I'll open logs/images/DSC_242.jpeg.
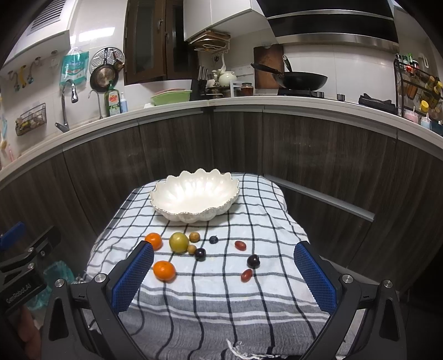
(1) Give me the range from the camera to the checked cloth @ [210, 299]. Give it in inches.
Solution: 10
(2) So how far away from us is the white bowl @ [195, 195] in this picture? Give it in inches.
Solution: 24
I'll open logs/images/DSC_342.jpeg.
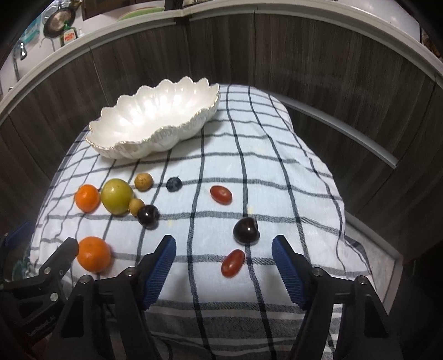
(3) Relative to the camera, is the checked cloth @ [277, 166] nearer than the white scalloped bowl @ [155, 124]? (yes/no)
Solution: yes
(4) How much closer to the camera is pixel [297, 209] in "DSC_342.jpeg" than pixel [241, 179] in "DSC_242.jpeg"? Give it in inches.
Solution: 20
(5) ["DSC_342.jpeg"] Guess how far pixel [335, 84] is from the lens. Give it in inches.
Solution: 14
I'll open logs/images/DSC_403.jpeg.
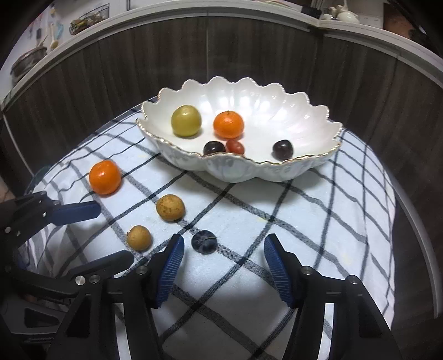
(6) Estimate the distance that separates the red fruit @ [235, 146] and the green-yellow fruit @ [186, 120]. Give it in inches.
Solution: 3
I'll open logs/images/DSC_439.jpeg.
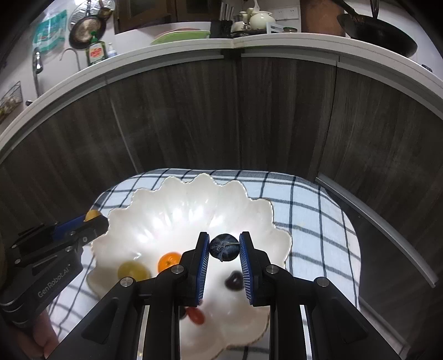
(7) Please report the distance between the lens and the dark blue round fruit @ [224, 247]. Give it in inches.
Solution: 4
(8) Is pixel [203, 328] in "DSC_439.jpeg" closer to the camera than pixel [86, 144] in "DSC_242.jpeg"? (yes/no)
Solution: yes
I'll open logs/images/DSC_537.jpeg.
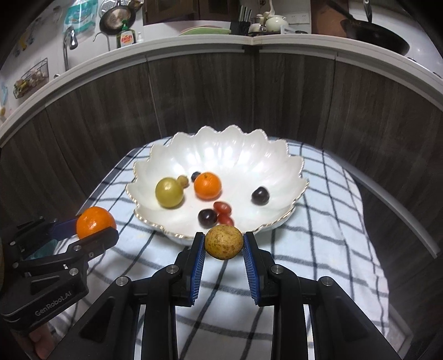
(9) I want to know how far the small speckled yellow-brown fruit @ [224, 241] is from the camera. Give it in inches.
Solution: 4
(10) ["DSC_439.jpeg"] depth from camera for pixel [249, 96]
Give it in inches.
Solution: 21
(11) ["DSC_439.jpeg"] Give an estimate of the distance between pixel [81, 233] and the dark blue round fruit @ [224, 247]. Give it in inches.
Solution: 5
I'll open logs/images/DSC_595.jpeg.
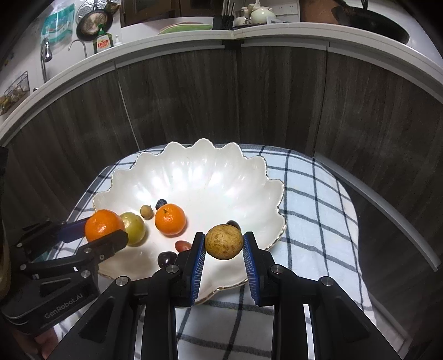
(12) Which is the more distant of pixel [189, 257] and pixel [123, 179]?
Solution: pixel [123, 179]
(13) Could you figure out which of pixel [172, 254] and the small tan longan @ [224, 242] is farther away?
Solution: pixel [172, 254]
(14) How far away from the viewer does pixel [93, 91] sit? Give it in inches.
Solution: 13
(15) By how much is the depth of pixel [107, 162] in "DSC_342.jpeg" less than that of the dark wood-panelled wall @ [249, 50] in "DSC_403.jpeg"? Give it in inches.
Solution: 7
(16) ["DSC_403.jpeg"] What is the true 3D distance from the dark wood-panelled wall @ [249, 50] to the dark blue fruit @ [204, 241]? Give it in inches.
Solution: 25
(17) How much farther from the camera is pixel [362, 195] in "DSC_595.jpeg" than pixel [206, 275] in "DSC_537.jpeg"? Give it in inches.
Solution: 7
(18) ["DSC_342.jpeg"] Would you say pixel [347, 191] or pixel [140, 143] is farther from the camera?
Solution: pixel [347, 191]
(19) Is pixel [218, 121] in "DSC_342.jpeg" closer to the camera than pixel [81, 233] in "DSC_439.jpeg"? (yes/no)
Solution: no
